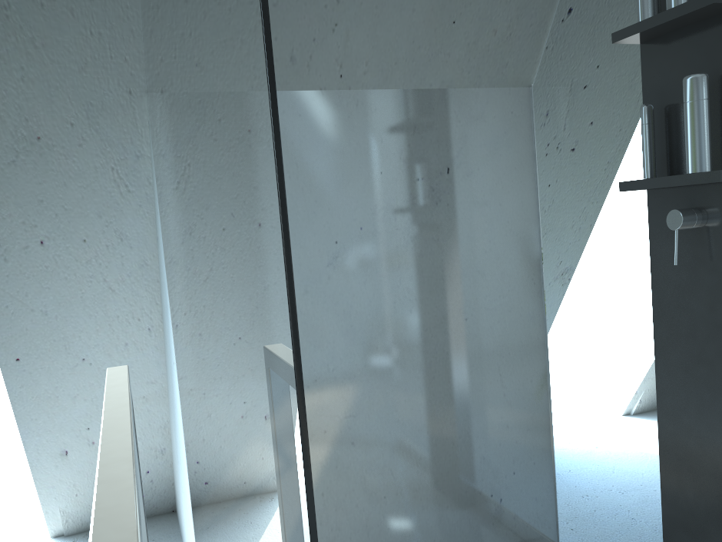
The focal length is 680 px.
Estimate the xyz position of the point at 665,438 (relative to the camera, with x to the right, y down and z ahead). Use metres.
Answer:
(0.64, 0.35, 1.43)

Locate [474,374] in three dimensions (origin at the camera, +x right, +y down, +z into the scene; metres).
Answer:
(0.31, 0.28, 1.84)

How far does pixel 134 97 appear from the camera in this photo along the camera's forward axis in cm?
153

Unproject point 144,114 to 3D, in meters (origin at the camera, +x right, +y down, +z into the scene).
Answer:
(-0.50, -0.36, 1.57)

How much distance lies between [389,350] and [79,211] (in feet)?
2.76

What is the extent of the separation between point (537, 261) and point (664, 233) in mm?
534

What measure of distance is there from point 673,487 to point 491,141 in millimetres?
950

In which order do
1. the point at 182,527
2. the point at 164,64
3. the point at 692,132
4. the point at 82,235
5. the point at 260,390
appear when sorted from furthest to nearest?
the point at 182,527 → the point at 82,235 → the point at 692,132 → the point at 164,64 → the point at 260,390

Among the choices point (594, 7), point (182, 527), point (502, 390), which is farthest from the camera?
point (182, 527)

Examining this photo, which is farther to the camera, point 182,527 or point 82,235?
point 182,527

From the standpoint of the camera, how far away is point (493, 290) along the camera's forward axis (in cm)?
185

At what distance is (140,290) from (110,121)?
512 mm

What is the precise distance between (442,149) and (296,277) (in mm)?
510

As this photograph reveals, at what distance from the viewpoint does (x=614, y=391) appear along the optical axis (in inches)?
65.4

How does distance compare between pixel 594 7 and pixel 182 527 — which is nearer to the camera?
pixel 594 7

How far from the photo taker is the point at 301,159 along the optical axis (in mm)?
1659

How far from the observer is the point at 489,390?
1.86m

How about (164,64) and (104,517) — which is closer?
(104,517)

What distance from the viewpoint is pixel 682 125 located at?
1306 millimetres

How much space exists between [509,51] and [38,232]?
1.27 meters

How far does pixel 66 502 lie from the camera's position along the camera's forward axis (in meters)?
2.35

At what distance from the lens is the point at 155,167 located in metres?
1.51

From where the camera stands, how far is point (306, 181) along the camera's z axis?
167 centimetres
